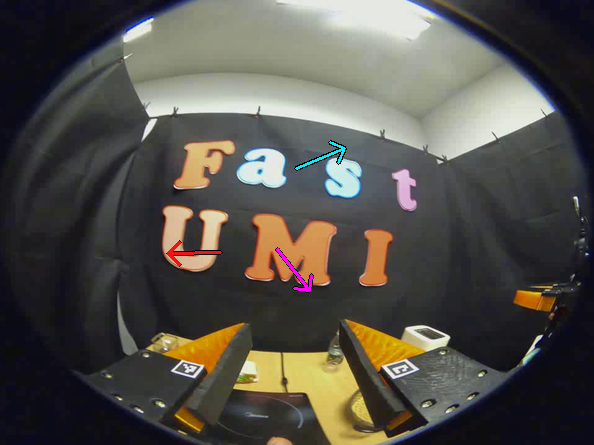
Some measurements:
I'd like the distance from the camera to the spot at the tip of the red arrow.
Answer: That's 74.1 centimetres.
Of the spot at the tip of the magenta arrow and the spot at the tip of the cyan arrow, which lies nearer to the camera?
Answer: Should be the spot at the tip of the magenta arrow.
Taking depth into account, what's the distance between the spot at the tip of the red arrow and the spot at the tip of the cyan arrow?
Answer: Around 101.7 centimetres.
